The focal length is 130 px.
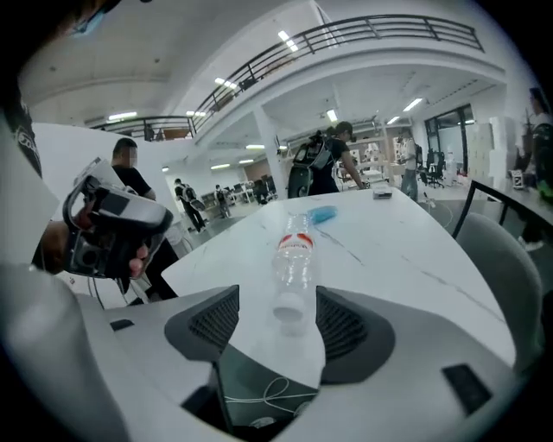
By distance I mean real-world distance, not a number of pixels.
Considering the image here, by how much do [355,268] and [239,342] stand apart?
0.197 meters

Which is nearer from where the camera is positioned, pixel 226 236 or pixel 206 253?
pixel 206 253

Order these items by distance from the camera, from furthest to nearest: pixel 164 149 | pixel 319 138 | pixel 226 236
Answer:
pixel 164 149 → pixel 319 138 → pixel 226 236

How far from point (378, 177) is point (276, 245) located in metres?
3.075

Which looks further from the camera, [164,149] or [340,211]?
[164,149]

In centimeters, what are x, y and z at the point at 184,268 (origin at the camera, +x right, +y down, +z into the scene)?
(-26.6, 12.6, 32.8)

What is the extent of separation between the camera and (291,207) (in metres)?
0.598

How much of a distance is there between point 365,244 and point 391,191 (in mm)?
316

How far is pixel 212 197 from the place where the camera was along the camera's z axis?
515.8 cm

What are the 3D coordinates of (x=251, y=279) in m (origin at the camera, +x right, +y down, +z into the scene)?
(-0.044, 0.100, 0.230)

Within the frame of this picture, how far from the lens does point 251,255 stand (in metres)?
0.309

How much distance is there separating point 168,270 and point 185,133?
5216 millimetres

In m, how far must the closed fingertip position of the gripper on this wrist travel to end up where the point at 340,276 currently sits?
0.132

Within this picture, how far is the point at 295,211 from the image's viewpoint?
539 millimetres

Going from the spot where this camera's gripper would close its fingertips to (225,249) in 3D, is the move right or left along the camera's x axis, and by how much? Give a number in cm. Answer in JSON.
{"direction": "left", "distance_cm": 14.0}

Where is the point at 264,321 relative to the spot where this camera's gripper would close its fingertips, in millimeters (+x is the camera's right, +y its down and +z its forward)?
(-7, 72, 41)

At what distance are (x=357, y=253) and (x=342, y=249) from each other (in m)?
0.030

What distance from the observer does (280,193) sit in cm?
279.3

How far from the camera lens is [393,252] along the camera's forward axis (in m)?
0.182

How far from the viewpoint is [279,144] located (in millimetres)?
2439

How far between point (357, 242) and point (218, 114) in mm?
3771

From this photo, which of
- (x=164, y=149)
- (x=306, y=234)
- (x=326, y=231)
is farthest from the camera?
(x=164, y=149)

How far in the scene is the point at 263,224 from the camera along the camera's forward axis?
0.486 meters

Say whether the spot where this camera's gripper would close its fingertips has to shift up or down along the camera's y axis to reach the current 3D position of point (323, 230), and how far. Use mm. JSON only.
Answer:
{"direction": "up", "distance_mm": 38}

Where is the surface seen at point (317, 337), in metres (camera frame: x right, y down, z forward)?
(0.046, 0.123, 0.114)

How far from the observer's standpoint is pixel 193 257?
378mm

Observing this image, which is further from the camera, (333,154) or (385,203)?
(333,154)
